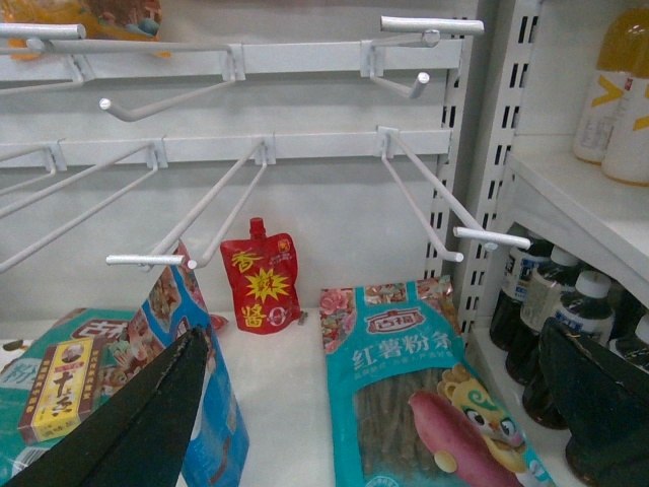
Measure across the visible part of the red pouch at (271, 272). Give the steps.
Real size ~ 9.3 cm
Edge pixels: (230, 282), (297, 267)
Size in the image = sqrt((297 - 230)**2 + (282 - 267)**2) = 69 px
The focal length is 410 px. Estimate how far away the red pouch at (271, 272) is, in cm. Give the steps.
Depth = focal length * real size / size in the image = 410 * 9.3 / 69 = 55.3 cm
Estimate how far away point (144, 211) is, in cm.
54.7
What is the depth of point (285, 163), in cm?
52.1
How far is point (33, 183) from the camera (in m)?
0.495
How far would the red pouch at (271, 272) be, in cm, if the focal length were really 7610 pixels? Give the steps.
Depth = focal length * real size / size in the image = 7610 * 9.3 / 69 = 1025.7 cm
